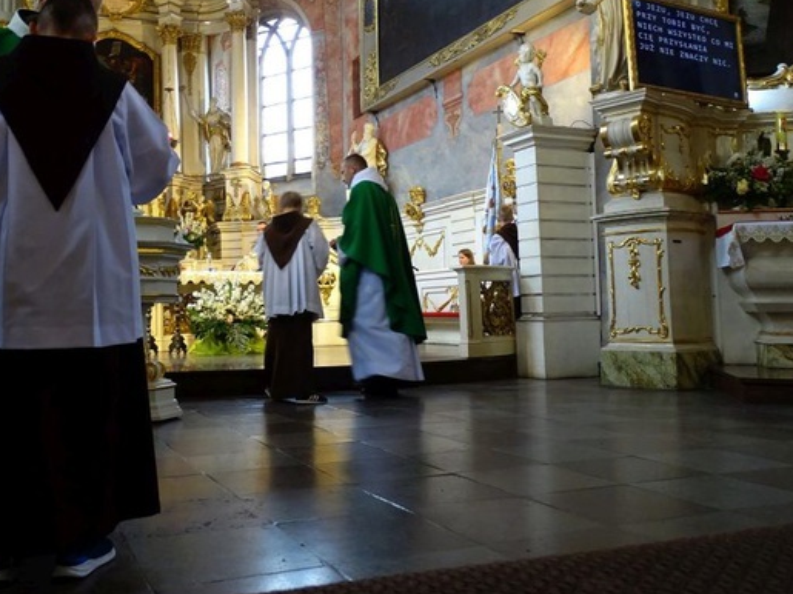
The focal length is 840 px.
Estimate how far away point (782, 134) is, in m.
7.480
